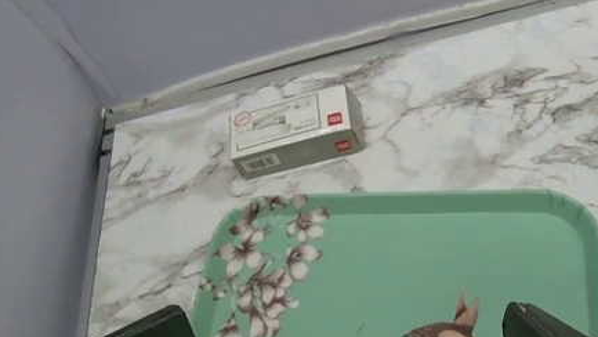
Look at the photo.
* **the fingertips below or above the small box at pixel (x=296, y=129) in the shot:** below
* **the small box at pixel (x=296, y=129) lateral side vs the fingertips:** left
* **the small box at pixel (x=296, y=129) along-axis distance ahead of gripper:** 299 millimeters
